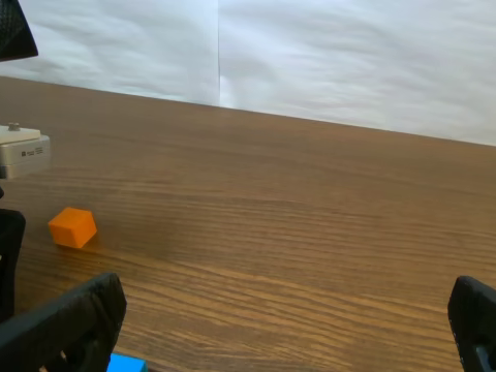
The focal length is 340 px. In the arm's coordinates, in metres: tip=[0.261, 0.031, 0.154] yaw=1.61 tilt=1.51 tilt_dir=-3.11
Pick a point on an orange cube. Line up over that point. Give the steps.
Orange cube: pixel (72, 227)
Where the gripper would land: below the image
Error right in the image ≈ -0.192 m
Error up in the image ≈ 0.178 m
Image right, in the arm's axes = (cos(yaw), sin(yaw)) = (cos(1.61), sin(1.61)) = (-0.039, 0.999)
Image up, in the arm's axes = (-sin(yaw), cos(yaw)) = (-0.999, -0.039)
Move = error right * image right + error up * image up = -0.192 * (-0.039, 0.999) + 0.178 * (-0.999, -0.039) = (-0.170, -0.199) m
Target = tip + move = (0.261, 0.031) + (-0.170, -0.199) = (0.091, -0.168) m
Distance to move = sqrt((-0.170)^2 + (-0.199)^2) = 0.262 m
Lined up to begin with (within 0.02 m)? 0.262 >= 0.02, so no
